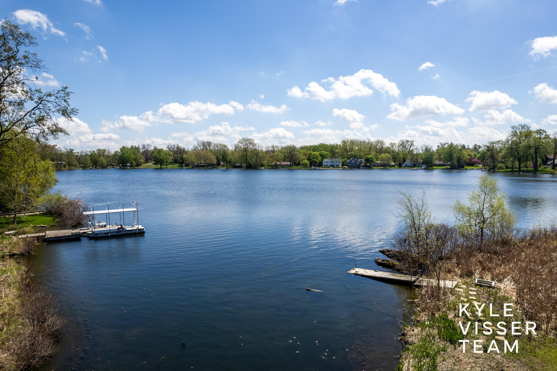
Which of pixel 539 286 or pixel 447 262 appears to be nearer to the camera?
pixel 539 286

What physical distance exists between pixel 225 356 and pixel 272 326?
9.41 ft

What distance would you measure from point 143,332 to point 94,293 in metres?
6.14

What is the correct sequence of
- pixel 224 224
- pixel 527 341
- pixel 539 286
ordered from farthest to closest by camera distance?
pixel 224 224
pixel 539 286
pixel 527 341

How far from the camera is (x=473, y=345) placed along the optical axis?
11.3 m

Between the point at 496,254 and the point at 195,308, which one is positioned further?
the point at 496,254

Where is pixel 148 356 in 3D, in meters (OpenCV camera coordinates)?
(-5.17, 6.76, 11.67)

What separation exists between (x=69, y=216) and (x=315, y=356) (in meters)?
36.4

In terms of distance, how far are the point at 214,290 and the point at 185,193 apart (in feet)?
161

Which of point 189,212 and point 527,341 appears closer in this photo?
point 527,341

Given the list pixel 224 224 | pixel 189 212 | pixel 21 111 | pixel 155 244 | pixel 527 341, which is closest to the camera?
pixel 527 341

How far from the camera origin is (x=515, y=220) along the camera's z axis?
26.8 m

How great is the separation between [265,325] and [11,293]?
1281cm

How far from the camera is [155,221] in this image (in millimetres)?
36812

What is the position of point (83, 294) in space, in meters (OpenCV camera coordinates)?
(-11.33, 6.33, 17.12)

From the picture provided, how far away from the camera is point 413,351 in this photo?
11.8 meters

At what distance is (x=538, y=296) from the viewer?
1244 centimetres

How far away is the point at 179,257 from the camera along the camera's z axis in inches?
922

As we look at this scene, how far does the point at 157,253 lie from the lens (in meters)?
24.7

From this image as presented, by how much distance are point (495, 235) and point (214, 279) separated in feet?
77.4

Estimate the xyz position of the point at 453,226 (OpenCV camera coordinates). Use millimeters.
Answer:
(16550, 3900, 27953)

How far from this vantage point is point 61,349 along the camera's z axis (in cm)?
1197

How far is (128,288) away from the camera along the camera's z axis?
18000 mm
